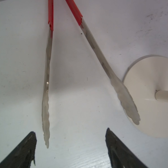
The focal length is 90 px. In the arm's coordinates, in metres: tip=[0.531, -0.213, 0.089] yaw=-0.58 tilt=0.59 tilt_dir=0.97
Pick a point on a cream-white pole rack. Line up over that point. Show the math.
Cream-white pole rack: pixel (165, 75)
Spot straight below the gripper: (70, 118)
Offset right in the picture ≈ 0.178 m
Offset up in the picture ≈ 0.071 m
Picture right, in the arm's axes = (cos(yaw), sin(yaw)) = (cos(-0.58), sin(-0.58)) = (0.836, -0.548)
Picture up, in the arm's axes = (-sin(yaw), cos(yaw)) = (0.548, 0.836)
Move = offset right × picture right + offset up × picture up = 0.178 × (0.836, -0.548) + 0.071 × (0.548, 0.836) = (0.188, -0.038) m
New position = tip + move = (0.531, -0.213) + (0.188, -0.038) = (0.719, -0.251) m
Distance to move = √(0.188² + (-0.038)²) = 0.192 m
Lined up already (within 0.02 m)? 0.192 ≥ 0.02, so no
